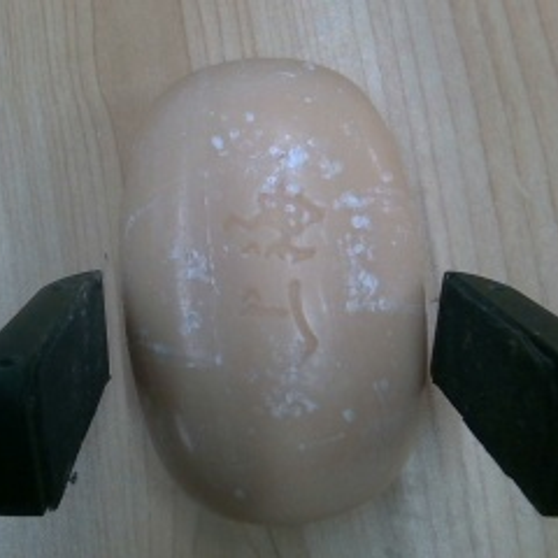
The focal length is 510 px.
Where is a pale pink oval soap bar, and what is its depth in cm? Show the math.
Location: (275, 235)
Edge pixels: (273, 61), (273, 521)
Span in the image = 521 − 61 = 460 px
Physical span ≈ 7.5 cm
Depth = focal length × physical span ÷ span in the image = 510 × 7.5 ÷ 460 = 8.3 cm
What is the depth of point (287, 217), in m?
0.076
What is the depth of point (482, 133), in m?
0.119
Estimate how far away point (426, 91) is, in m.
0.120
